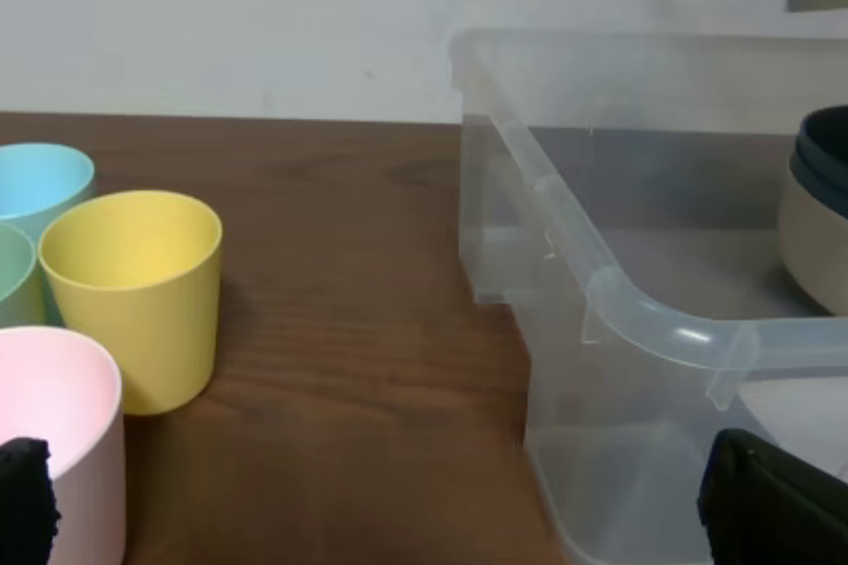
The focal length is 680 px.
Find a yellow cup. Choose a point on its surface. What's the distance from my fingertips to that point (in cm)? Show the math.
Where the fingertips would meet: pixel (357, 470), depth ~ 9.5 cm
Yellow cup: pixel (130, 247), depth ~ 33.2 cm
Forward = object depth - fingertip depth = 33.2 - 9.5 = 23.7 cm
Right of the fingertips ~ -11.3 cm
Down from the fingertips ~ -2.5 cm
Straight-line distance = sqrt(forward**2 + right**2 + down**2) = sqrt(23.7**2 + (-11.3)**2 + (-2.5)**2) = 26.4 cm
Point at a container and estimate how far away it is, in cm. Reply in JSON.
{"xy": [627, 130], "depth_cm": 41.2}
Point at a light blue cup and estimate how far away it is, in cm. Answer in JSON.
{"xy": [17, 185], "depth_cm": 35.9}
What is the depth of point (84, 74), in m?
0.587
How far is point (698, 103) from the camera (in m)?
0.408
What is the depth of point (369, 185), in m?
0.515
